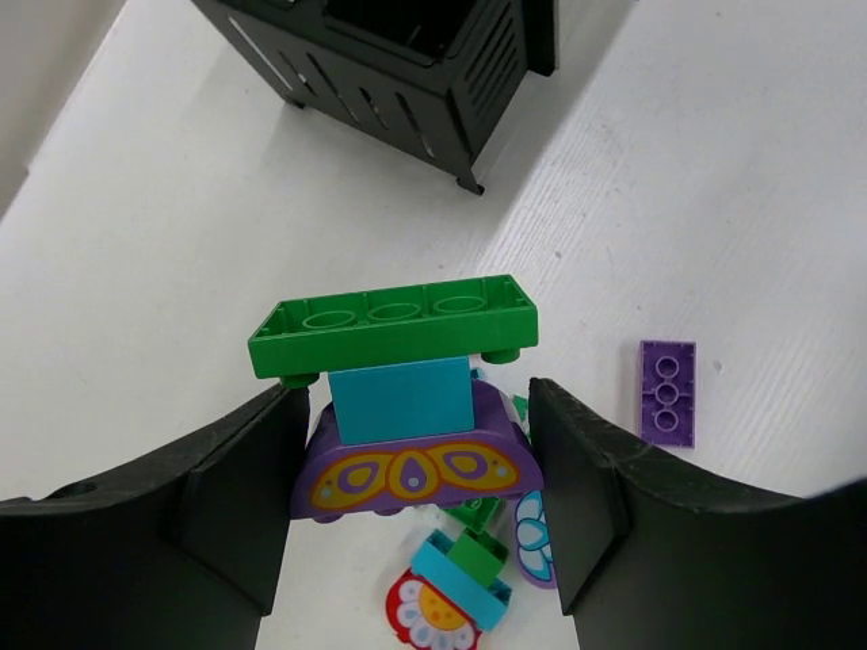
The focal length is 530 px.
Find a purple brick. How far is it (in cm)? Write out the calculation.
Pixel: (667, 359)
Endpoints: (641, 394), (694, 394)
Apparent size = 694 - 641 = 53 px
Actual size ≈ 3.1 cm
Distance = focal length * actual size / apparent size = 530 * 3.1 / 53 = 31.0 cm
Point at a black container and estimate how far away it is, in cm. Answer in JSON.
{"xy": [420, 73], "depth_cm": 26.1}
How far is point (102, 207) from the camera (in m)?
0.461
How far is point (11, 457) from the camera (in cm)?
45.0
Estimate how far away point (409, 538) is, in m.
0.364
